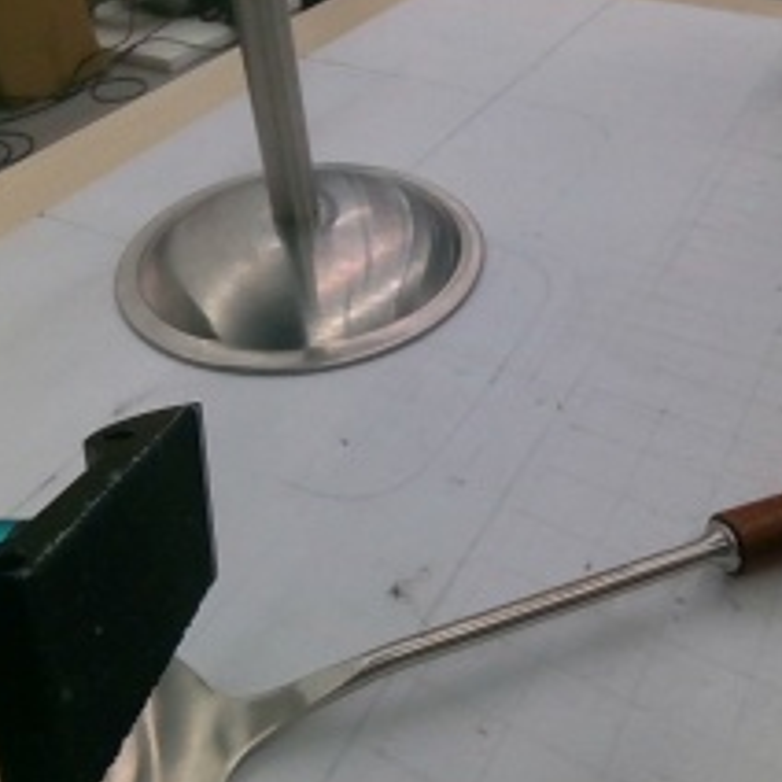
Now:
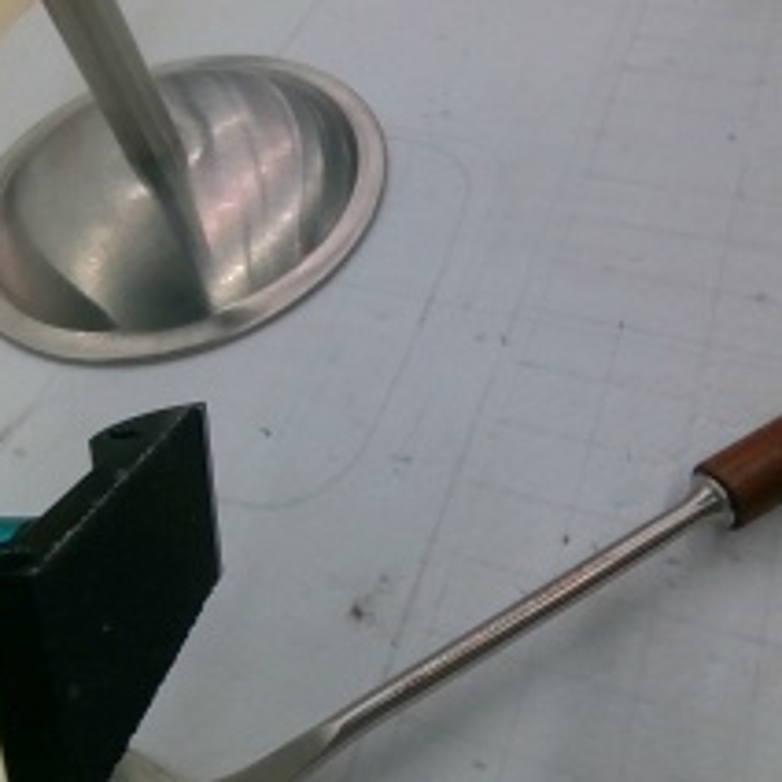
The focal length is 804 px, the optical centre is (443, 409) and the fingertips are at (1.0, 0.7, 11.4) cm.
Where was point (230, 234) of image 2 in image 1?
[335, 292]
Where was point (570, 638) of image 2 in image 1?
[579, 644]
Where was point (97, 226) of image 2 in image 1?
[241, 261]
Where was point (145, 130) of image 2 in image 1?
[294, 197]
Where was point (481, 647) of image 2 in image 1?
[501, 625]
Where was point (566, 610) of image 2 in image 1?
[577, 611]
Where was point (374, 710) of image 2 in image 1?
[397, 656]
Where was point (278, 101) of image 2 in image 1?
[400, 203]
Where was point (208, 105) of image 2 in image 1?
[339, 195]
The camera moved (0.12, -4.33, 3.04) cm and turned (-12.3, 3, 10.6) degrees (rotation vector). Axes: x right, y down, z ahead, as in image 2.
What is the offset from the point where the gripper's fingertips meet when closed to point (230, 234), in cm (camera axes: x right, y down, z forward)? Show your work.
Match in image 1: (335, 292)
Lens distortion: small
Corrected for the turn = (335, 292) rotated by (12.3, -3, -10.6) degrees = (247, 134)
Disparity in y = 134 - 234 = -100 px
Pixels from centre = 134 - 409 = -275 px
Depth = (focal length * move down - pixels from centre * move ahead) / disparity = (804 * (-4.33) - (-275) * 3.04) / (-100) = (-3481.32 - (-836)) / (-100) = -2645.32 / (-100) = 26.5 cm
Right of the camera = (x - centre x) * depth / focal length = (230 - 443) * 26.5 / 804 = -7.0 cm
Down from the camera = (y - centre y) * depth / focal length = (234 - 409) * 26.5 / 804 = -5.8 cm
From the fingertips = (right, down, depth) - fingertips = (-7.0, -5.8, 26.5) - (1.0, 0.7, 11.4) = (-8.0, -6.5, 15.1) cm
Is that point where the fingertips would close? no
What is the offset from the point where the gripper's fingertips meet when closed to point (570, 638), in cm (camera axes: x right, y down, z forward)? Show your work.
Match in image 1: (579, 644)
Lens distortion: small
Corrected for the turn = (579, 644) rotated by (12.3, -3, -10.6) degrees = (556, 441)
Disparity in y = 441 - 638 = -197 px
Pixels from centre = 441 - 409 = 32 px
Depth = (focal length * move down - pixels from centre * move ahead) / disparity = (804 * (-4.33) - 32 * 3.04) / (-197) = (-3481.32 - 97.28) / (-197) = -3578.6 / (-197) = 18.2 cm
Right of the camera = (x - centre x) * depth / focal length = (570 - 443) * 18.2 / 804 = 2.9 cm
Down from the camera = (y - centre y) * depth / focal length = (638 - 409) * 18.2 / 804 = 5.2 cm
From the fingertips = (right, down, depth) - fingertips = (2.9, 5.2, 18.2) - (1.0, 0.7, 11.4) = (1.9, 4.5, 6.8) cm
Is that point where the fingertips would close? no
